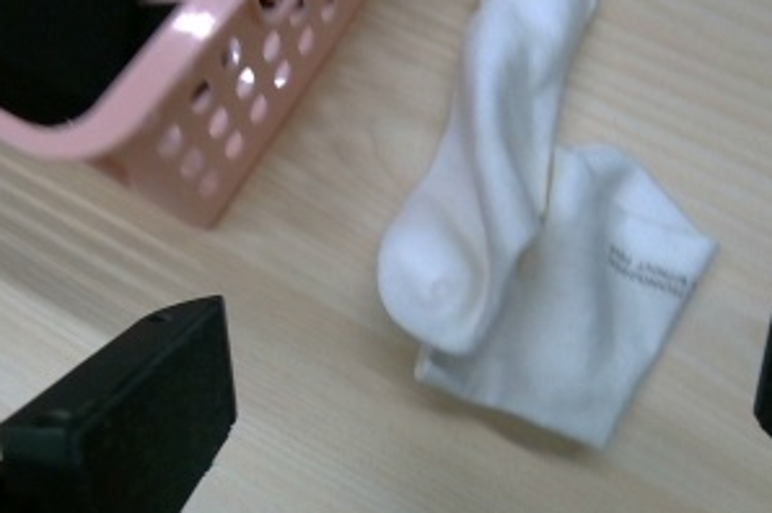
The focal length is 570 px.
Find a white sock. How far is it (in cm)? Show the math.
Position in the image: (542, 294)
Edge pixels: (439, 150), (710, 254)
Apparent span = sqrt((710 - 439)^2 + (254 - 150)^2) = 290 px
Physical span: about 10.3 cm
Depth = focal length * physical span / apparent span = 570 * 10.3 / 290 = 20.2 cm
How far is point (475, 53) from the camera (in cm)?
19.3
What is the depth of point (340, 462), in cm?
18.4
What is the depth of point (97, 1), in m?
0.197
